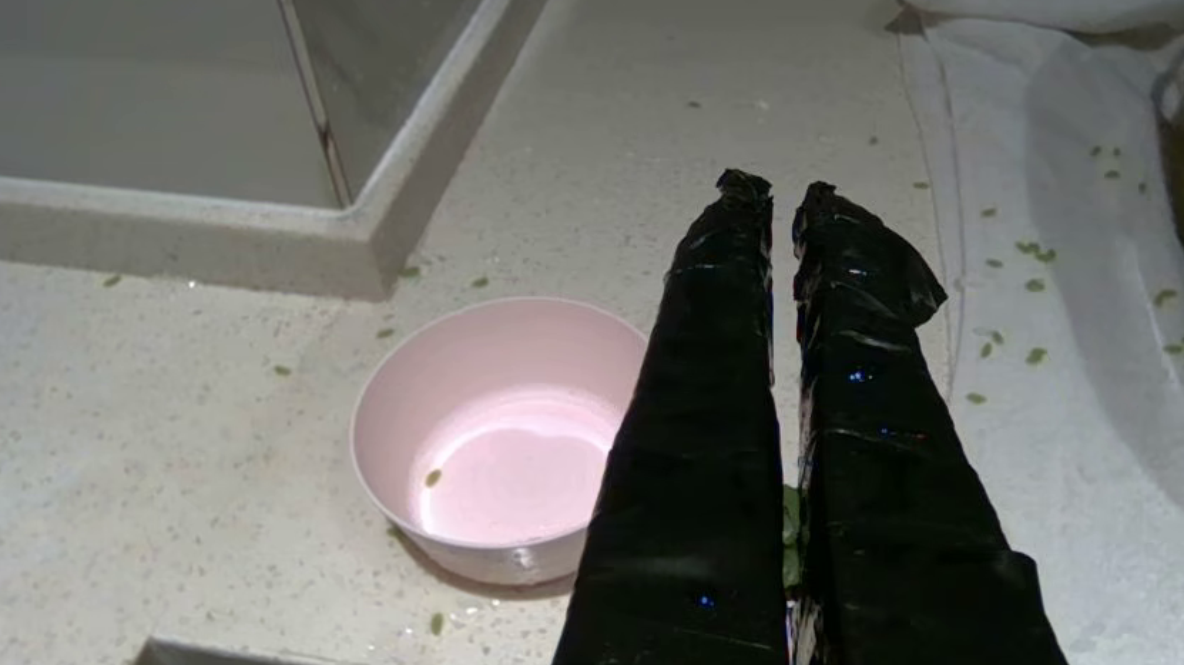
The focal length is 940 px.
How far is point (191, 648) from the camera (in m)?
0.322
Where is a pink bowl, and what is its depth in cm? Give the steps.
Location: (495, 399)
Edges: (441, 565), (526, 298)
Span in pixels = sqrt((526 - 441)**2 + (565 - 298)**2) = 280 px
Actual span ~ 11.1 cm
Distance = focal length * actual span / span in pixels = 940 * 11.1 / 280 = 37.3 cm
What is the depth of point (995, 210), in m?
0.497
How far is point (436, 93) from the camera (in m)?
0.500
